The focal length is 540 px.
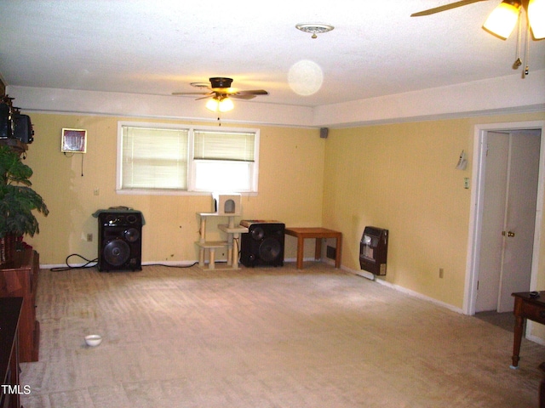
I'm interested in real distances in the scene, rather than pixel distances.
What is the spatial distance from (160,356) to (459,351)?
2.50 meters

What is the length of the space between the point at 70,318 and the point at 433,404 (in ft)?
11.1

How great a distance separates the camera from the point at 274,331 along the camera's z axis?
4941 mm

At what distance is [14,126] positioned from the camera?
5375 millimetres

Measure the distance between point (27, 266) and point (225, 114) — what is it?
4285 mm

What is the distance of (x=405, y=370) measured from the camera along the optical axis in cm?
414

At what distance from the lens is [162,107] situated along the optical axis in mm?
7477

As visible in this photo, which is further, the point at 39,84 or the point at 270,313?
the point at 39,84

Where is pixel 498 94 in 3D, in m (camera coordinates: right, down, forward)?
(2.16, -1.05, 5.15)

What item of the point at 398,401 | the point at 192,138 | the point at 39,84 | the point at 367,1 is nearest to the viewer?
the point at 367,1

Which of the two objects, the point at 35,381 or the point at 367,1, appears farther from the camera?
the point at 35,381

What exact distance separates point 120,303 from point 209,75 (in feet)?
8.45

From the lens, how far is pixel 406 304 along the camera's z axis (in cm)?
611

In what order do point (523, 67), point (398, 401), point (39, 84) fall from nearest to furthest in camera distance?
1. point (398, 401)
2. point (523, 67)
3. point (39, 84)

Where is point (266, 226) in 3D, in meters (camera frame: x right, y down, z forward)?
(-0.09, 0.33, 7.87)

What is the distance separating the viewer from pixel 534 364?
4.35m

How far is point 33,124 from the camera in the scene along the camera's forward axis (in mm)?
7125

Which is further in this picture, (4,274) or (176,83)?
(176,83)

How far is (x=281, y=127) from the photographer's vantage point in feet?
27.4

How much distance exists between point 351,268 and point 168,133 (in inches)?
130

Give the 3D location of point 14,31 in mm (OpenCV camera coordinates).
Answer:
(-1843, -1234, 3855)

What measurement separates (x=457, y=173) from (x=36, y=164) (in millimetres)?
5329

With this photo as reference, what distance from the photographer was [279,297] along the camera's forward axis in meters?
6.24
